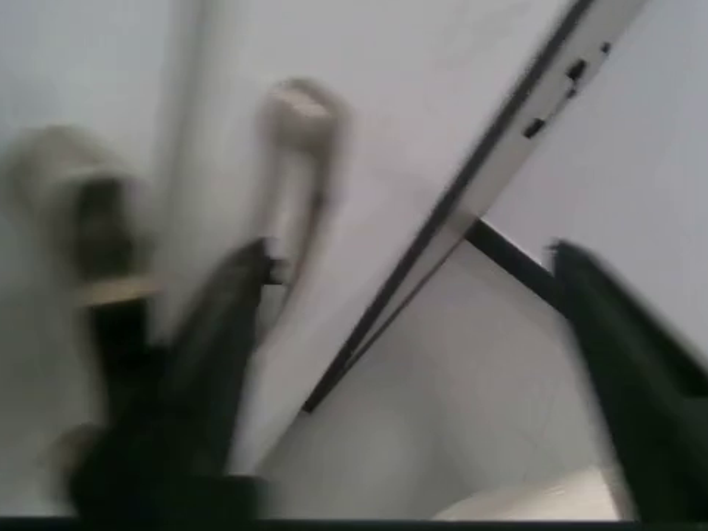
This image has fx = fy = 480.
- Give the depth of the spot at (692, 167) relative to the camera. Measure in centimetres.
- 101.9 cm
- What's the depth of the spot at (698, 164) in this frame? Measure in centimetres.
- 101.3 cm
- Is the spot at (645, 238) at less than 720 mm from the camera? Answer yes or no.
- no
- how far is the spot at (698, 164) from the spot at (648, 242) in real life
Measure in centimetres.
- 22.5 cm
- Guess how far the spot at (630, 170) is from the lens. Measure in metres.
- 1.038 m
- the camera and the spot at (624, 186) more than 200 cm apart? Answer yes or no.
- no
